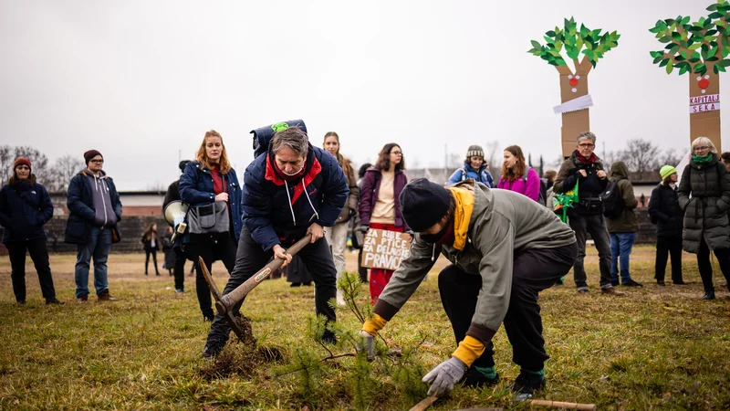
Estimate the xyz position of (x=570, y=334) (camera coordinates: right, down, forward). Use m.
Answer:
(1.74, 1.09, 4.65)

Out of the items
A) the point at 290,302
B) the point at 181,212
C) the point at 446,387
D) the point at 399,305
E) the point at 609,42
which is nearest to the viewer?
the point at 446,387

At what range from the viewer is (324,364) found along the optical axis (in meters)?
3.31

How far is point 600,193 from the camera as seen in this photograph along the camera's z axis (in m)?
7.26

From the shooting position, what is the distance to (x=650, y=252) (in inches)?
720

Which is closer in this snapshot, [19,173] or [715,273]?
[19,173]

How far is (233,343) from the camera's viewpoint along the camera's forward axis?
3969 millimetres

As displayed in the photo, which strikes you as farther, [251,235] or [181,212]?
[181,212]

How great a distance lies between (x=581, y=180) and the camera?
7344 mm

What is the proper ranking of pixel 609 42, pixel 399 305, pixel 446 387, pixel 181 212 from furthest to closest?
pixel 609 42, pixel 181 212, pixel 399 305, pixel 446 387

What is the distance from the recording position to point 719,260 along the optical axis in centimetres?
642

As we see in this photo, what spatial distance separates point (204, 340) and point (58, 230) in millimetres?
27857

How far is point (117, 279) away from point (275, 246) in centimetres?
1143

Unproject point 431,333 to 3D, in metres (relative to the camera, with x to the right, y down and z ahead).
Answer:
(0.57, 1.11, 4.73)

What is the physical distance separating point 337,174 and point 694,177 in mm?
4777

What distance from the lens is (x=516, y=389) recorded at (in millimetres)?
3154

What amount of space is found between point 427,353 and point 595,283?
5.70 metres

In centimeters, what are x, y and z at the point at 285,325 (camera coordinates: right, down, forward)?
(-78, 117, 537)

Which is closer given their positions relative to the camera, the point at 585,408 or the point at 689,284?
the point at 585,408

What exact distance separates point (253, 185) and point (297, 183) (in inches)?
13.0

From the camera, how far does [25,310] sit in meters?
6.88

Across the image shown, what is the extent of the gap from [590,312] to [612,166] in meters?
4.28

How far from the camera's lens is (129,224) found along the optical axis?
3022cm
